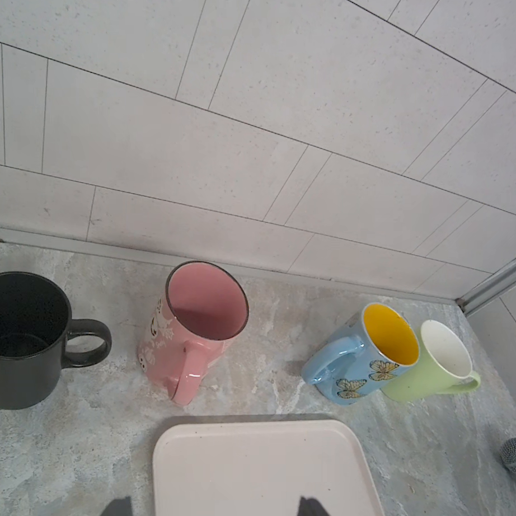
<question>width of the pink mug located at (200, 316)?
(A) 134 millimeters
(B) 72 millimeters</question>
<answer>B</answer>
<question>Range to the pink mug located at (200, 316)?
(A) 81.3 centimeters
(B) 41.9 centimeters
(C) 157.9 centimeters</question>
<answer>B</answer>
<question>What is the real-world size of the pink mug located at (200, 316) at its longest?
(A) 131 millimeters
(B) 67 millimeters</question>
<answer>A</answer>
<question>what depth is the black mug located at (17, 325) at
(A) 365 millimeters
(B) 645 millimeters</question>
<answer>A</answer>
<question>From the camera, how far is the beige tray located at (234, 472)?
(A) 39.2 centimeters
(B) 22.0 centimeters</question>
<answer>A</answer>
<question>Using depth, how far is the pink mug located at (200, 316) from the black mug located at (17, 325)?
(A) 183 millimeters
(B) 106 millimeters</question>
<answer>A</answer>
